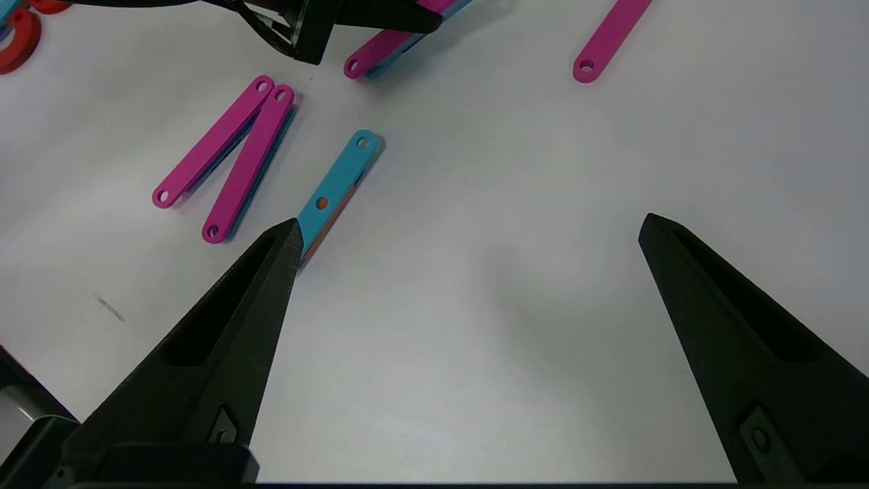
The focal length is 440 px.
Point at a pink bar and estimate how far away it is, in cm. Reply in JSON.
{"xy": [275, 109], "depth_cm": 32.6}
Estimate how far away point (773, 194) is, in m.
0.254
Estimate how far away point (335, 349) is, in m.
0.285
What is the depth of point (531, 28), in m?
0.312
